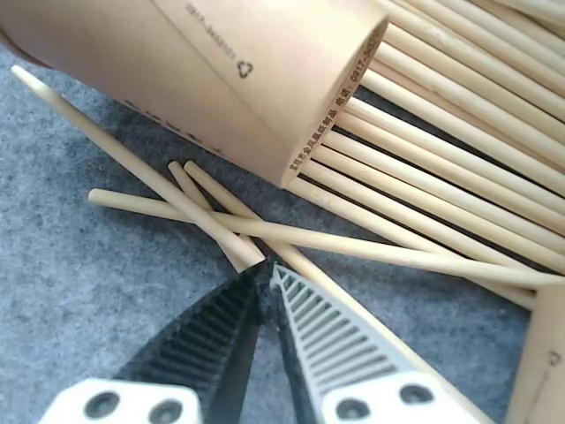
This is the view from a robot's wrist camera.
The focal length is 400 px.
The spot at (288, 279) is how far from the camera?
4.6 in.
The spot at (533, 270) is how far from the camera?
4.9 in.
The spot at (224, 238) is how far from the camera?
5.1 in.
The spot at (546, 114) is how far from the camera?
5.0 in.
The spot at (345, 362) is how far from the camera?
3.2 in.
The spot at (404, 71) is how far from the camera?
5.3 in.
